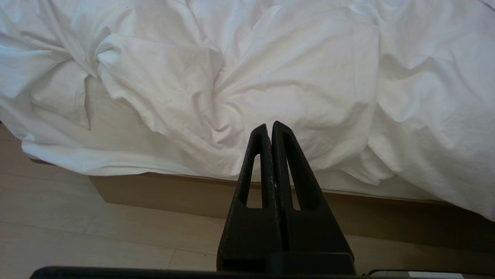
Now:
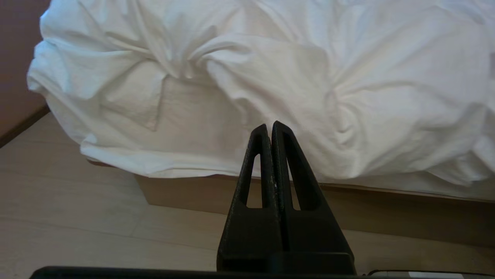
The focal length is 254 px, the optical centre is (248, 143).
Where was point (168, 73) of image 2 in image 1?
[88, 73]
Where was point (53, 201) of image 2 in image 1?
[11, 199]
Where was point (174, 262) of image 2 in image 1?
[122, 259]
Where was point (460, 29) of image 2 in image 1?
[353, 30]
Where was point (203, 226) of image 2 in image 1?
[155, 223]
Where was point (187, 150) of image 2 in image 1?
[122, 149]
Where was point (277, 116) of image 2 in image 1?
[152, 115]
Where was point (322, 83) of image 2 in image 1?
[195, 82]
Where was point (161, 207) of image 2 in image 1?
[116, 204]
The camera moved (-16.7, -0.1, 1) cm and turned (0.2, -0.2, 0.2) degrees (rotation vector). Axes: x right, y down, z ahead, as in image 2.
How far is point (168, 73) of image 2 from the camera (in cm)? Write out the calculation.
Match in image 1: (88, 73)
Lens distortion: small
Without the rotation = (88, 73) rotated by (-0.2, 0.2, -0.2) degrees = (89, 75)
Shift in x = 89 - 168 = -79 px
Pixels from centre = 89 - 248 = -159 px
Depth = (focal length · move right - pixels from centre · move ahead) / shift = (254 · (-16.7) - (-159) · 1) / (-79) = (-4241.8 - (-159)) / (-79) = -4082.8 / (-79) = 51.7 cm
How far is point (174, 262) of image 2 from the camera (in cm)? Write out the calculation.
Match in image 1: (122, 259)
Lens distortion: small
Without the rotation = (122, 259) rotated by (-0.2, 0.2, -0.2) degrees = (123, 260)
Shift in x = 123 - 174 = -51 px
Pixels from centre = 123 - 248 = -125 px
Depth = (focal length · move right - pixels from centre · move ahead) / shift = (254 · (-16.7) - (-125) · 1) / (-51) = (-4241.8 - (-125)) / (-51) = -4116.8 / (-51) = 80.7 cm
